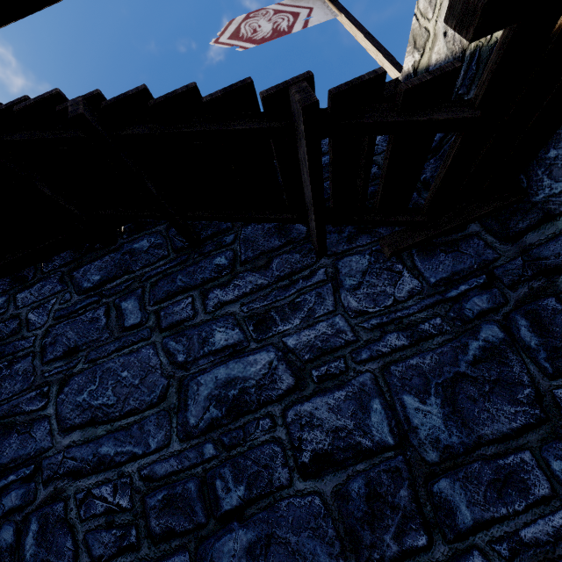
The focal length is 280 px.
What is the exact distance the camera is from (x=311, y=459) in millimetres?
2338

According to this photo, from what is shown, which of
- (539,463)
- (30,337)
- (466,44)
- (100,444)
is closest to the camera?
(539,463)

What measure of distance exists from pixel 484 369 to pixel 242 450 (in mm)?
2175

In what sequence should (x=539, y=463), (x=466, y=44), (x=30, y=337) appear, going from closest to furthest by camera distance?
(x=539, y=463) → (x=466, y=44) → (x=30, y=337)

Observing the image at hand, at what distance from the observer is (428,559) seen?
1.99m

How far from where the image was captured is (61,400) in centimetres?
292

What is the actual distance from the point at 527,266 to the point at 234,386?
2893 millimetres

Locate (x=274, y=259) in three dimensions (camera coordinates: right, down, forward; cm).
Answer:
(-7, -24, 311)

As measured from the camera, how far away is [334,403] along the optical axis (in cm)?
246

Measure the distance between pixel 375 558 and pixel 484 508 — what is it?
0.87 m

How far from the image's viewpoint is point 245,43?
631cm

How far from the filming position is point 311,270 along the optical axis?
298 centimetres

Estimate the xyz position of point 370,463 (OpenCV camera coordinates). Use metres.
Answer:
(0.72, 1.46, 2.26)

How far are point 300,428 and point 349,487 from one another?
56 cm

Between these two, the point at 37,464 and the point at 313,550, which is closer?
the point at 313,550

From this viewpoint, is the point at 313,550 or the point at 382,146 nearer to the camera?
the point at 313,550

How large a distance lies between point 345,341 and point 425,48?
3.04 metres

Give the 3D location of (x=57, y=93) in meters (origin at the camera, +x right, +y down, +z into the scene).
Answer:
(-1.65, -1.38, 2.07)

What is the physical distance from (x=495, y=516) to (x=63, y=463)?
3.67 metres

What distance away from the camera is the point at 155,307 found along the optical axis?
314cm

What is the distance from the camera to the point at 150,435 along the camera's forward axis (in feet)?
8.64

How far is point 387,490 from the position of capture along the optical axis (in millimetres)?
2174
